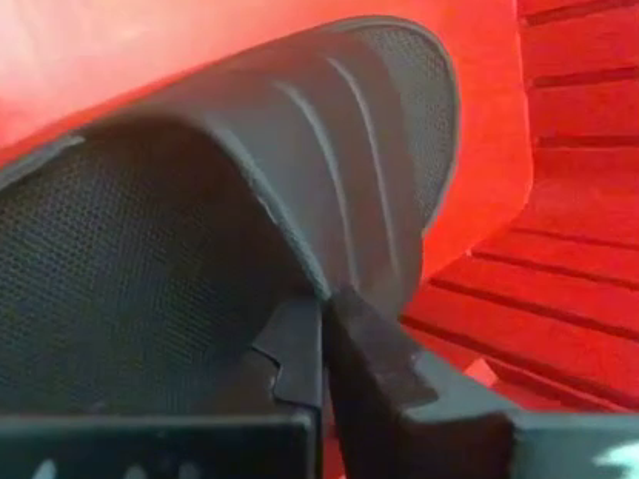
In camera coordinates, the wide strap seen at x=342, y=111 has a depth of 14 centimeters.
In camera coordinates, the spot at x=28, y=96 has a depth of 14 centimeters.
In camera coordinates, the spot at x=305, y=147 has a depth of 12 centimeters.
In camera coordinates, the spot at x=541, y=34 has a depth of 27 centimeters.
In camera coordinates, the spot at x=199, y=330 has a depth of 14 centimeters.
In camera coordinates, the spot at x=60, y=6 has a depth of 14 centimeters.
